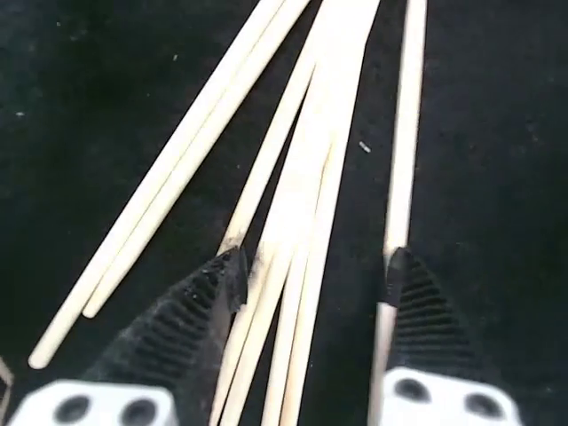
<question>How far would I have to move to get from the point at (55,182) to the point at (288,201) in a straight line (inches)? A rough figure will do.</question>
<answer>They're about 3 inches apart.</answer>
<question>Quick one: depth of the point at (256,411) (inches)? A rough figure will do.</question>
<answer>I'd estimate 5 inches.</answer>
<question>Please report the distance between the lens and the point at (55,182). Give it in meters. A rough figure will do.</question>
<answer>Close to 0.13 meters.</answer>
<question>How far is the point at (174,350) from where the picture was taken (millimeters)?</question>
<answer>Roughly 90 millimeters from the viewpoint.</answer>
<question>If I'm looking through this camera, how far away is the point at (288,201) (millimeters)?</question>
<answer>Maybe 129 millimeters.</answer>
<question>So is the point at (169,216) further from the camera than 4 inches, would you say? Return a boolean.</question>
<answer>True</answer>
